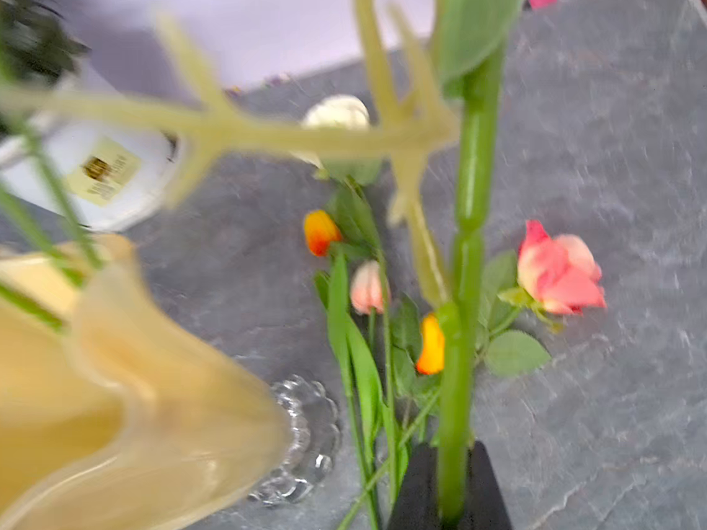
Q: The surface at [167, 364] or the surface at [307, 215], farther from camera?
A: surface at [307, 215]
Q: closest to cam between the surface at [288, 439] and the surface at [205, 503]?
A: surface at [205, 503]
Q: Give the depth of the surface at [266, 447] relative to the camera. Report lengths in cm. Leave out the unit.
A: 29.2
Q: Estimate, in the real 3D scene, the distance from the surface at [205, 503] to the surface at [674, 219]. Report lengths in cm. Leave out the unit.
A: 37.8
Q: Say which is nearer to the lens: the surface at [95, 295] or the surface at [674, 219].
A: surface at [95, 295]
